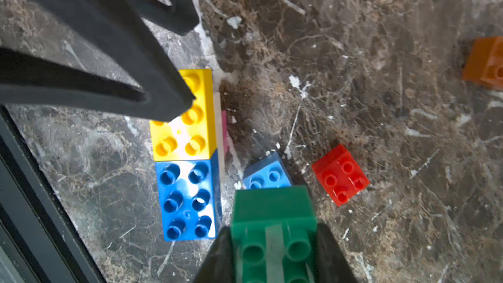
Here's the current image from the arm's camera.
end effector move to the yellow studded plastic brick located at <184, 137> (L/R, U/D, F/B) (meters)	0.051 left / 0.017 up / 0.045 forward
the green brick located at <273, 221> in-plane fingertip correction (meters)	0.001 left / 0.016 up
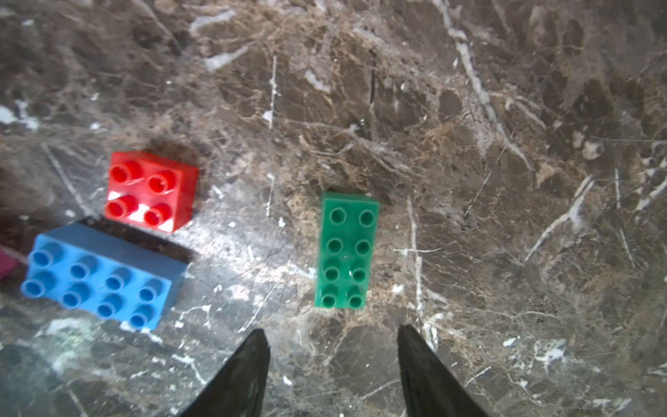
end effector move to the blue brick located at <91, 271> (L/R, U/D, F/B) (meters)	0.124 left / 0.008 up / 0.029 forward
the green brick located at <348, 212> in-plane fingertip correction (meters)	0.008 right / 0.028 up
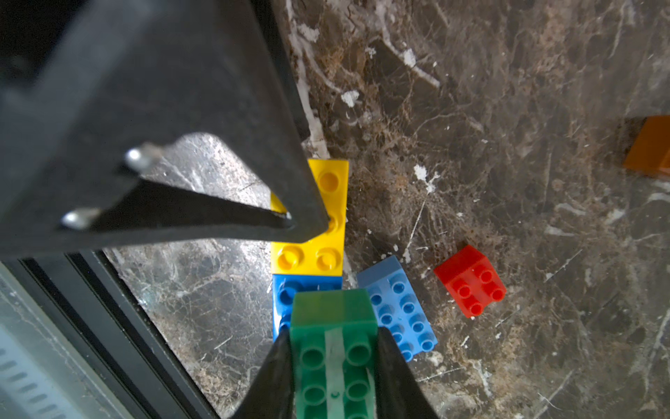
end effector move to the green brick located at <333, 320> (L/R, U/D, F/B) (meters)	0.001 left / 0.016 up / 0.003 back
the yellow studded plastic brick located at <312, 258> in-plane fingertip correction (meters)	0.010 left / 0.025 up
